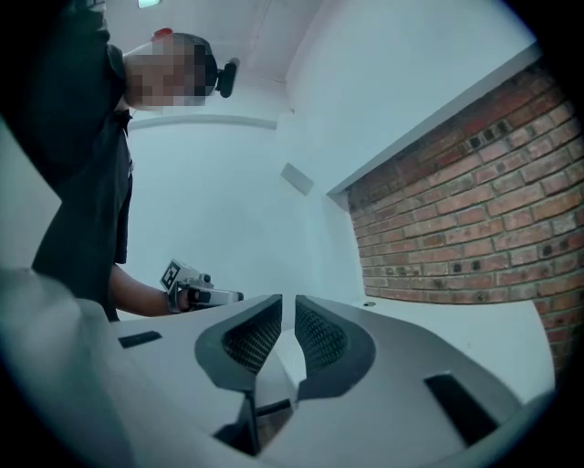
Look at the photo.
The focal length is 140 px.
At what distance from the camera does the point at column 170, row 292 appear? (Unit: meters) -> approx. 0.200 meters
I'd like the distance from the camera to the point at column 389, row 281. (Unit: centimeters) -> approx. 59.4 centimeters
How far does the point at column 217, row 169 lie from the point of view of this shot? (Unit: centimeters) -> approx. 76.7 centimeters
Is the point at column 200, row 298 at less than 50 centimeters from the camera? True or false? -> true
